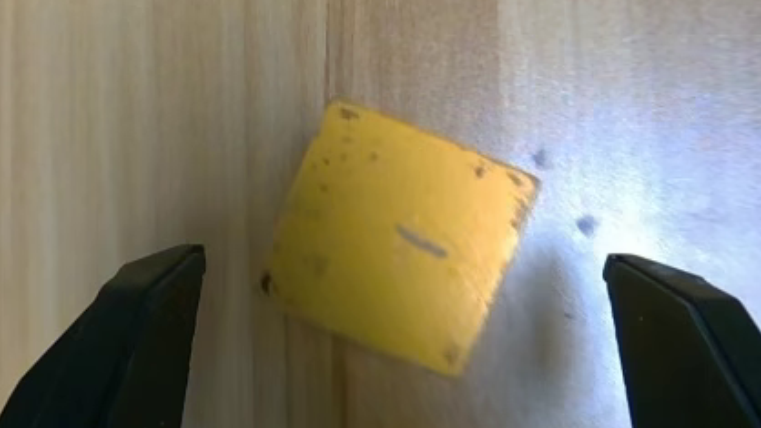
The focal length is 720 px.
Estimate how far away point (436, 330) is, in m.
0.124
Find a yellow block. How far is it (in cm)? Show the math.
Pixel: (399, 228)
Endpoints: (290, 196), (500, 280)
Span in the image = √((500 - 290)² + (280 - 196)²) = 226 px
True span ≈ 4.0 cm
Depth = focal length × true span / span in the image = 720 × 4.0 / 226 = 12.7 cm
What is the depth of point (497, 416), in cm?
16.0
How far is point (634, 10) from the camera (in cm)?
15.8
